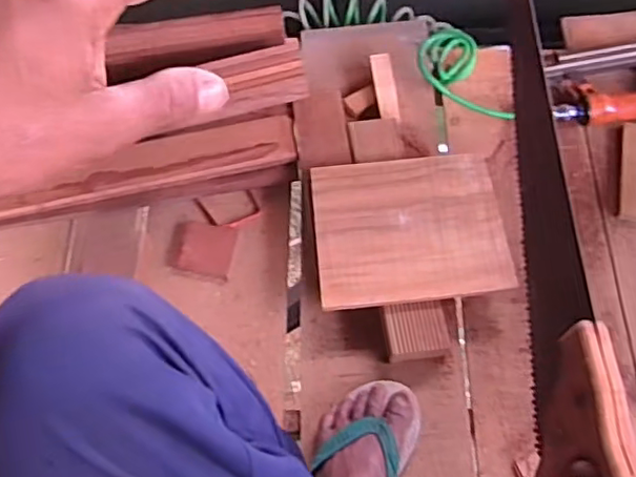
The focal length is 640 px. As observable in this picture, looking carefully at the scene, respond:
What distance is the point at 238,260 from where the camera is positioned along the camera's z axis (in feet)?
2.677

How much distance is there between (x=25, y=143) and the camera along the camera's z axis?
0.230m

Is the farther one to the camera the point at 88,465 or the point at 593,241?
the point at 593,241

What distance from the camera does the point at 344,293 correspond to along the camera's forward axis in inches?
29.33

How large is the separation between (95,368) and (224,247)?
0.497 meters

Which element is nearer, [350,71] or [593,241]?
[593,241]

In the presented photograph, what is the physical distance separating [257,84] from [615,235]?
0.489 m

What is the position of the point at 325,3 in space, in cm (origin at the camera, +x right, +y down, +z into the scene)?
(1.1, -37.6, 101.7)

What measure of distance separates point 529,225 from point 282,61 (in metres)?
0.438

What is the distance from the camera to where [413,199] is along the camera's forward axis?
78.3 centimetres

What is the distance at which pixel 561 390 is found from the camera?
0.413 m

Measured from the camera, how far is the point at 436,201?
0.778 metres

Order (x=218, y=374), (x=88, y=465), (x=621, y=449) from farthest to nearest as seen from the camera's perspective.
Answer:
1. (x=218, y=374)
2. (x=621, y=449)
3. (x=88, y=465)

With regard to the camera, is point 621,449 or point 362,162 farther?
point 362,162

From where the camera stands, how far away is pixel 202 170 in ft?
2.779

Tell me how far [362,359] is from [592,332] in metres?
0.398

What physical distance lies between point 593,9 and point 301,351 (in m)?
0.679

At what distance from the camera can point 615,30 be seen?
95.0 cm

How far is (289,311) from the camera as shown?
790mm

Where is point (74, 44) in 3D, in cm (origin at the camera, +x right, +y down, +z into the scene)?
(-9.0, -7.1, 23.3)

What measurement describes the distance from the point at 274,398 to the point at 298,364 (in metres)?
0.048

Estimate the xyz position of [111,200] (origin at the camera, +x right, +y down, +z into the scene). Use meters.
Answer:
(-0.280, -0.052, 0.863)

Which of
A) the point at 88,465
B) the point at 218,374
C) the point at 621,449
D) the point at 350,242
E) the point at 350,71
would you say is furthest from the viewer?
the point at 350,71
